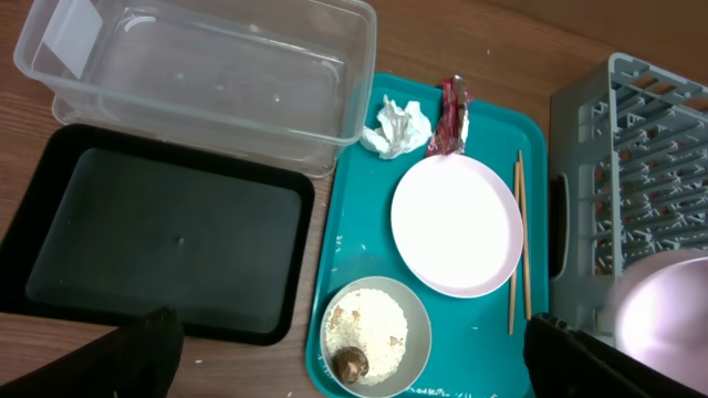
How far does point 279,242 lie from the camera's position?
416mm

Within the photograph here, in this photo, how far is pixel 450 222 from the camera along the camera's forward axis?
474 mm

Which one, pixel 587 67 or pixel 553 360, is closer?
pixel 553 360

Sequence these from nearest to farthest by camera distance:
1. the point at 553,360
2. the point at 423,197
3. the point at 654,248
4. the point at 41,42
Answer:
the point at 553,360 < the point at 41,42 < the point at 423,197 < the point at 654,248

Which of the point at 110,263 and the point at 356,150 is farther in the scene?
the point at 356,150

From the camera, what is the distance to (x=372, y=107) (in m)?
0.491

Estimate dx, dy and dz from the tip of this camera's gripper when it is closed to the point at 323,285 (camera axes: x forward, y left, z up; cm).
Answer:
(31.4, 3.5, -6.3)

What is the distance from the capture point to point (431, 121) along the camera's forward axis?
50.8cm

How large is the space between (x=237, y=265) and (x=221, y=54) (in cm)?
27.1

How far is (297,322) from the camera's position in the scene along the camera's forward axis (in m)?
0.398

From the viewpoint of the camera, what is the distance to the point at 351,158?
0.465 metres

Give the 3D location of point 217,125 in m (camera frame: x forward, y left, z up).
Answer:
(0.349, 0.134, 0.073)

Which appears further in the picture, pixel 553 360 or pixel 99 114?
pixel 99 114

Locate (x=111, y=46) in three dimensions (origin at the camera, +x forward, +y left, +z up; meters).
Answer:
(0.427, 0.293, 0.185)

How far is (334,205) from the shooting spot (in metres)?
0.437

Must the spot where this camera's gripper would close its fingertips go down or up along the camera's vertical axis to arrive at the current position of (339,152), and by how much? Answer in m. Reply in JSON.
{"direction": "up", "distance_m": 0.088}

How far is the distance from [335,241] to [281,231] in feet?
0.213

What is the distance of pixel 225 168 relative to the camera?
41.4 centimetres

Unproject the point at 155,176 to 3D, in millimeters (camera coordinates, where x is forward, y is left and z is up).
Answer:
(402, 225, 27)

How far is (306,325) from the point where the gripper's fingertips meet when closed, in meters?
0.327

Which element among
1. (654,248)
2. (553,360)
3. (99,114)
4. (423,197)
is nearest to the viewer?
(553,360)

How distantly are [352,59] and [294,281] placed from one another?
0.296 metres

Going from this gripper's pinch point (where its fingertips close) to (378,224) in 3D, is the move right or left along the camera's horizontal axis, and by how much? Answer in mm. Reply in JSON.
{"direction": "right", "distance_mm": 30}

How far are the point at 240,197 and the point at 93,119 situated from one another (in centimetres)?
17.7

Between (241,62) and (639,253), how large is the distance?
0.614 meters

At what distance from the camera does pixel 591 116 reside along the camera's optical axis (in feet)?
1.627

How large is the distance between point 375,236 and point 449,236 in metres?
0.101
